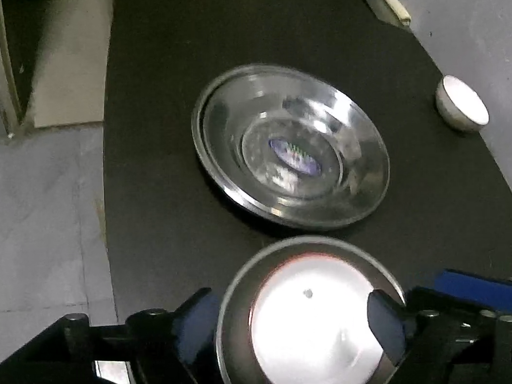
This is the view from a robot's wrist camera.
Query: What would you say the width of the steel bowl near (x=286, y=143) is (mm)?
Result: approx. 161 mm
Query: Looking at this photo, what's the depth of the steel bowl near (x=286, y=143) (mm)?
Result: approx. 300 mm
